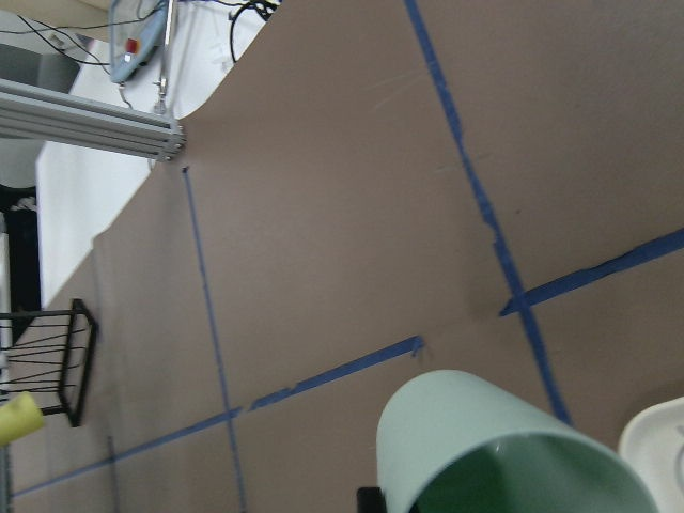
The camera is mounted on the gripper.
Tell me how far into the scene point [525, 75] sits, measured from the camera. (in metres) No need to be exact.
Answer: 0.34 m
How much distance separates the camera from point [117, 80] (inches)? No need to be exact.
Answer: 43 in
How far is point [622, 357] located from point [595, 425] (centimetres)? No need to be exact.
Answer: 4 cm
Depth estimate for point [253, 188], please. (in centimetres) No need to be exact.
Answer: 57 cm
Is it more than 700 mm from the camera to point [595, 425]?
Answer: No
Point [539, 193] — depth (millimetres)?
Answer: 327 mm
